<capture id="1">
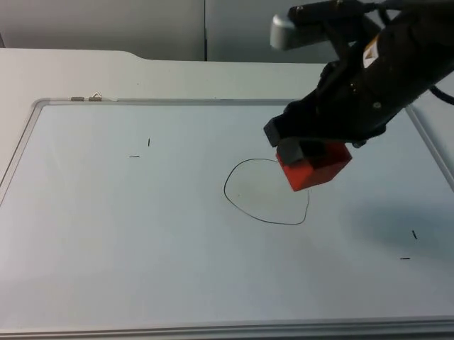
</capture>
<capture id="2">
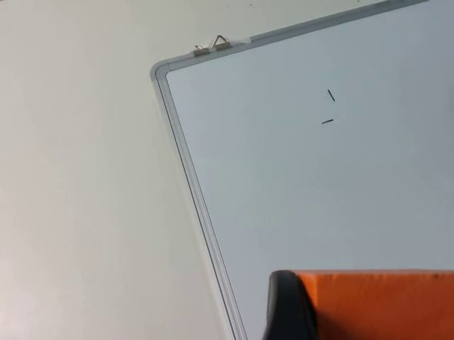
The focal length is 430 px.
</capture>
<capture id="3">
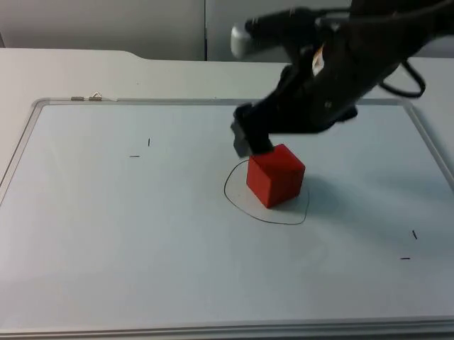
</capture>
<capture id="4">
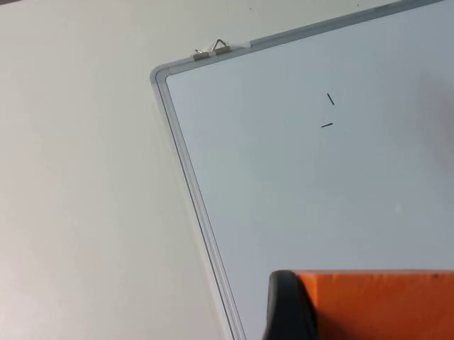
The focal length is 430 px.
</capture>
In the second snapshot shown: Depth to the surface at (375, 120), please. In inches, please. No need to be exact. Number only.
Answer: 18
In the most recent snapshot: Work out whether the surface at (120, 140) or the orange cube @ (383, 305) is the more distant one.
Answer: surface at (120, 140)
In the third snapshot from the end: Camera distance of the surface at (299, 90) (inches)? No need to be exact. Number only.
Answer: 19
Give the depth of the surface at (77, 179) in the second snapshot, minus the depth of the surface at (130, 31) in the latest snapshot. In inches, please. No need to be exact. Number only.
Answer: -4
